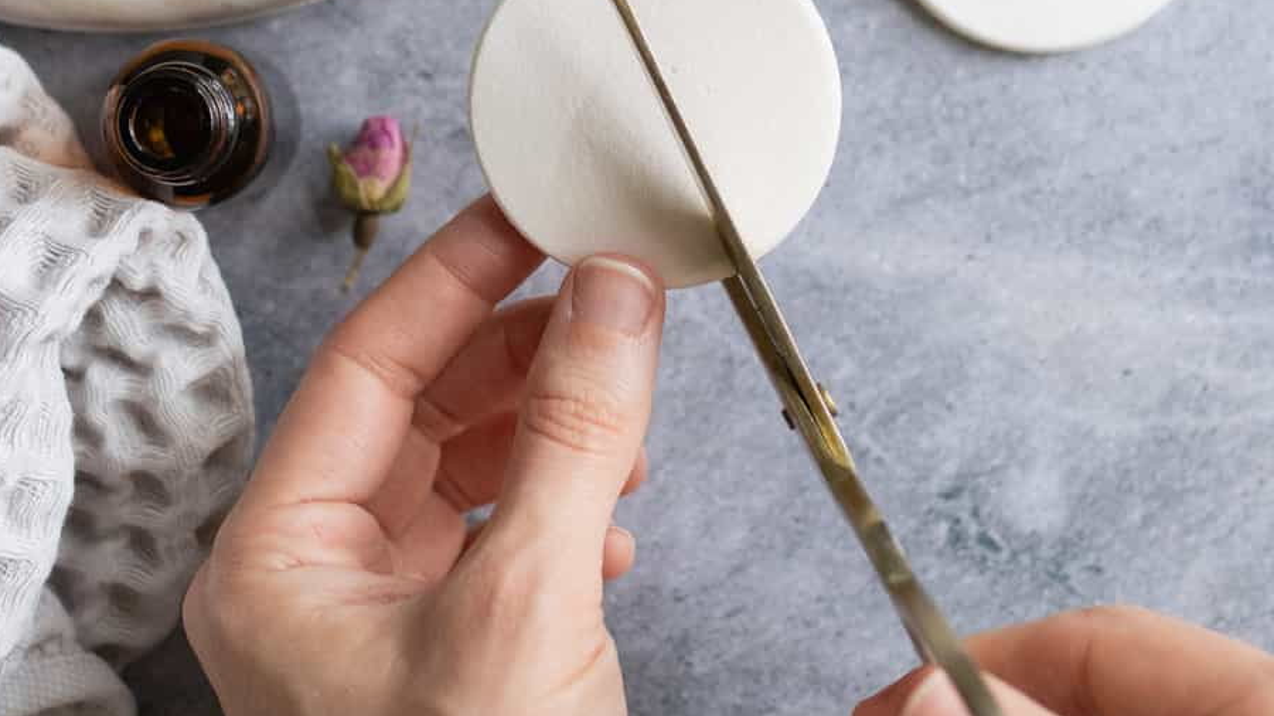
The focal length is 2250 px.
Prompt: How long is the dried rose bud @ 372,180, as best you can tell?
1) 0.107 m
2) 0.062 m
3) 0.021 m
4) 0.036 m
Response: 4

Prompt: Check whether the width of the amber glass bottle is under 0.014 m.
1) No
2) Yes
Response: 1

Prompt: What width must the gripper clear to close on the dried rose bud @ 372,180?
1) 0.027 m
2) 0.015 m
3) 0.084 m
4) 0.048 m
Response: 2

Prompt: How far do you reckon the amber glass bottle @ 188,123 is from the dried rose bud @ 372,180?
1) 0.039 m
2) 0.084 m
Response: 1

